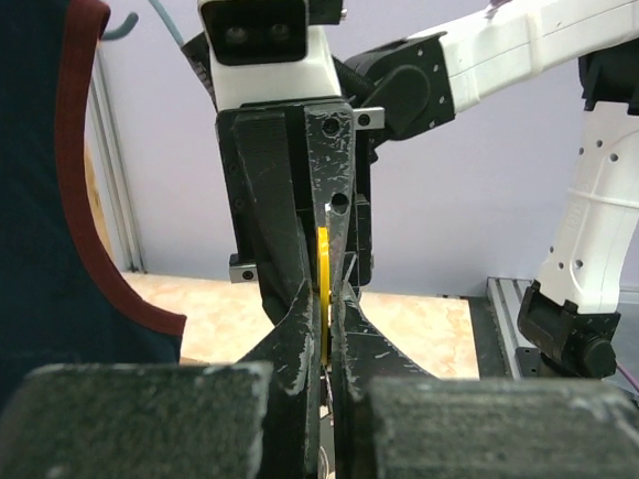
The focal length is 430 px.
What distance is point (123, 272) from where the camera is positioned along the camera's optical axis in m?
0.880

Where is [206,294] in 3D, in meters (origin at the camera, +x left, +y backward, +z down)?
(0.203, -0.780, 0.099)

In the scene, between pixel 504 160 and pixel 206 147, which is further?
pixel 206 147

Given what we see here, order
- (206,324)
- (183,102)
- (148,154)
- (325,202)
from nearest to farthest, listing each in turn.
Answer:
1. (325,202)
2. (206,324)
3. (183,102)
4. (148,154)

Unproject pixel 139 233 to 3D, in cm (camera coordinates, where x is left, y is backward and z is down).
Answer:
(38.8, -93.0, -1.2)

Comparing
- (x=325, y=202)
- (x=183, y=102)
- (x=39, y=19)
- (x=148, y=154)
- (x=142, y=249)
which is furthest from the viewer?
(x=142, y=249)

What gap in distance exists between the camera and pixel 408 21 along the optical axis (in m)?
0.656

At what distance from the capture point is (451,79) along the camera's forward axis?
0.281m

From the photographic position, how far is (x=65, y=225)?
28.4 cm

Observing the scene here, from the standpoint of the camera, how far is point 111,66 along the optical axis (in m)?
0.799

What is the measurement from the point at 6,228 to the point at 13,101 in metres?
0.080

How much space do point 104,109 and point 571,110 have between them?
817 millimetres

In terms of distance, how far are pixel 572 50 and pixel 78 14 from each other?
1.070 feet

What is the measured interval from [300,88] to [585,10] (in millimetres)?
240

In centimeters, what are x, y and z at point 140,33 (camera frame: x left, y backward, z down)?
(31.9, -76.3, -36.8)

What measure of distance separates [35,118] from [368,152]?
200 mm

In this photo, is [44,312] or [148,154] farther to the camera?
[148,154]

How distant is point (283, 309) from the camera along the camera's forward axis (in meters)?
0.213

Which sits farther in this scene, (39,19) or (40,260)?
(40,260)

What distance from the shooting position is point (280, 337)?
0.095 meters

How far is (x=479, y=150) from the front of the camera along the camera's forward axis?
2.312 ft

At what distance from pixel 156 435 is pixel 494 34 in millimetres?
324

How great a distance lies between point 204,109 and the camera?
790 millimetres
